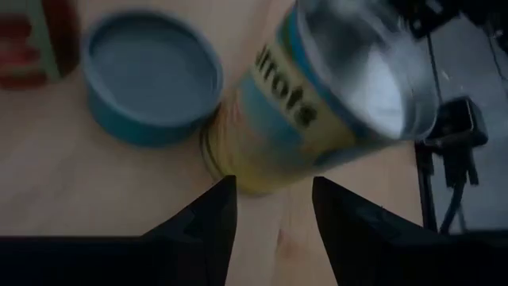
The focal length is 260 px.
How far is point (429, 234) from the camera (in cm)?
6.2
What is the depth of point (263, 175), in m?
0.129
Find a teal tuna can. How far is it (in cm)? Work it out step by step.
Location: (152, 68)
Opposite edges: (88, 87), (220, 67)
Size in the image = √((220 − 88)² + (87 − 67)²) = 134 px
Real size ≈ 6.4 cm
Distance = focal length × real size / size in the image = 260 × 6.4 / 134 = 12.4 cm
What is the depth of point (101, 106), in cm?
11.4
